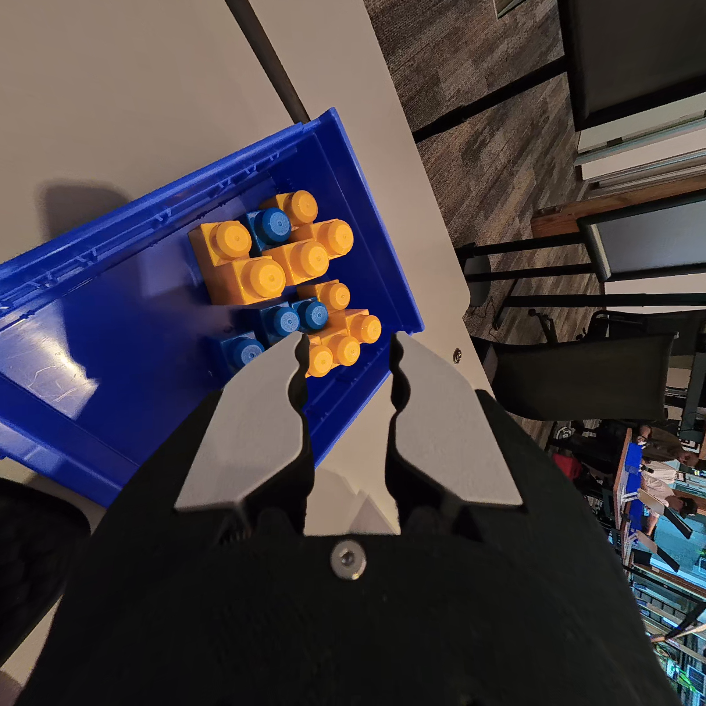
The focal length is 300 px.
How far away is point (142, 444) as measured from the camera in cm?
25.2

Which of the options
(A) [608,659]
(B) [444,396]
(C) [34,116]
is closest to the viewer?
(A) [608,659]

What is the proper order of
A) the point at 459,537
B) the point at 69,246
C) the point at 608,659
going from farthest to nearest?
the point at 69,246
the point at 459,537
the point at 608,659

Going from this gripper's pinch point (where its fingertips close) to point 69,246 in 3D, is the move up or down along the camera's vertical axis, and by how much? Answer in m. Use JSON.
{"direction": "up", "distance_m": 0.043}

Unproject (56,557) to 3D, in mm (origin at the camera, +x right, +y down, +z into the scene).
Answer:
(-210, 145, 210)

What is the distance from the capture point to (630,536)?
3720 mm

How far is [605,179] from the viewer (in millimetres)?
3333

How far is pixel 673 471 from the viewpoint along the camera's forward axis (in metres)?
3.070

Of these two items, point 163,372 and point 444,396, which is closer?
point 444,396

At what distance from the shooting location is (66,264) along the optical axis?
6.07 inches

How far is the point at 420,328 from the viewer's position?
1.055 feet

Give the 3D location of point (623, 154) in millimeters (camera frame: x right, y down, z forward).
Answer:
(2615, -1924, 2868)

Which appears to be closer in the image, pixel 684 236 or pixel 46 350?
pixel 46 350

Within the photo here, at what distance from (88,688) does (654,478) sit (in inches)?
183.84

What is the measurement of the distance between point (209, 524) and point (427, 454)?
0.050m

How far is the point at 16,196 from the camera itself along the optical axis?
190 millimetres

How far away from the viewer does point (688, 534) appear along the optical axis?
293.6 cm

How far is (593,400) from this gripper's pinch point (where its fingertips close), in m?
1.239

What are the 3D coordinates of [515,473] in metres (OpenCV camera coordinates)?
(0.038, 0.028, 0.069)

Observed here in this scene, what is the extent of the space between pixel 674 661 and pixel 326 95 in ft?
24.084

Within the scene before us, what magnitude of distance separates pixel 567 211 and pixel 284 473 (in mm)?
3072

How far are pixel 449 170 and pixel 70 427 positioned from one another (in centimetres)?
197.0

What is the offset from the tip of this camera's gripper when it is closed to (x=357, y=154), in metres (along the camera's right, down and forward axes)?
(0.007, -0.236, 0.216)

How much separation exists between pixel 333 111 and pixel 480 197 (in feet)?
6.868

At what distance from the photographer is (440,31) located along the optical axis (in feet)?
4.897

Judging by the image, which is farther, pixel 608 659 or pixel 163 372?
pixel 163 372

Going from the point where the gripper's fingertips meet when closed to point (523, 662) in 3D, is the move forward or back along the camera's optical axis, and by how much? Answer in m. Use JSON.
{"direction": "back", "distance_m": 0.105}
